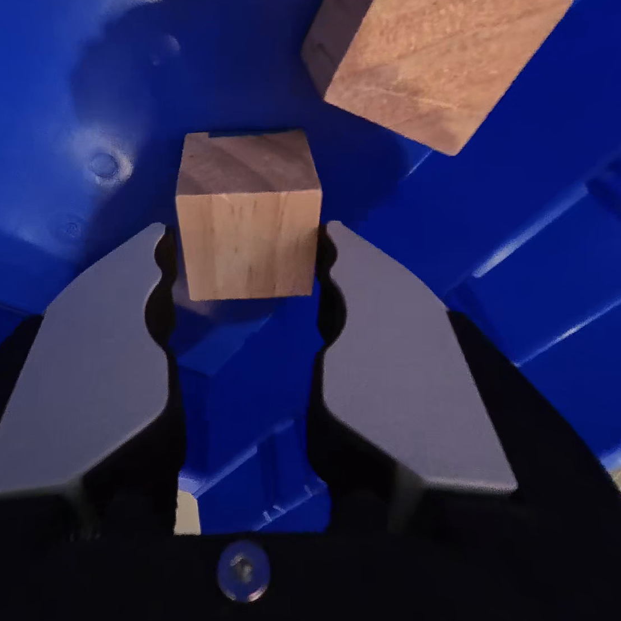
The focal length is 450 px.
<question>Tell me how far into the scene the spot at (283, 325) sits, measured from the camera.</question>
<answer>199 mm</answer>
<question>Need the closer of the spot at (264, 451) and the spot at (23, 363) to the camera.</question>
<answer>the spot at (23, 363)</answer>
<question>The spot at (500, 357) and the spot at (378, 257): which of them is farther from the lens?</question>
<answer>the spot at (378, 257)</answer>
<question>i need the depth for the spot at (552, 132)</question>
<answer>126 mm</answer>
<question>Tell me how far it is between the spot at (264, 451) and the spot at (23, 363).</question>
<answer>119 mm</answer>
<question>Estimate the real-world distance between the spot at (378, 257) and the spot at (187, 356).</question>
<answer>136 mm</answer>
